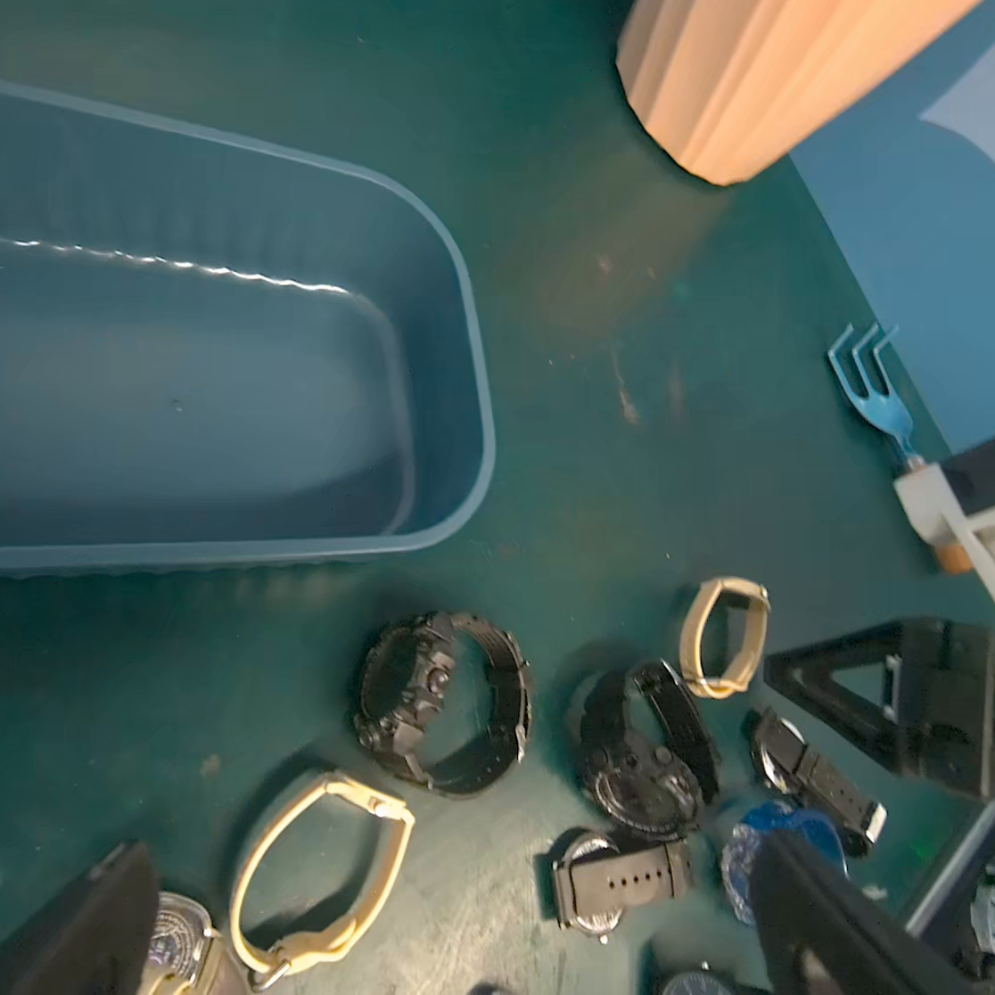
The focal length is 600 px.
**Question:** Right or left: which direction should I push the tan watch @ (x=740, y=591) to close its gap with the photo's centre line?
**Answer:** Left

**Question:** If the chunky black rubber watch @ (x=413, y=658) were perfectly sharp in this shot, would any blur on the tan watch @ (x=740, y=591) come from it being behind the focus or in front of the focus?
**Answer:** Behind the focus

**Question:** Suppose a leash fixed at the camera lets a toy go as far as the tan watch @ (x=740, y=591) at most. Could the toy get to the chunky black rubber watch @ (x=413, y=658)?
**Answer:** Yes

**Question:** Rotate this picture by 180°. Which side is the chunky black rubber watch @ (x=413, y=658) on relative to the tan watch @ (x=740, y=591), left or right?
**Answer:** Right

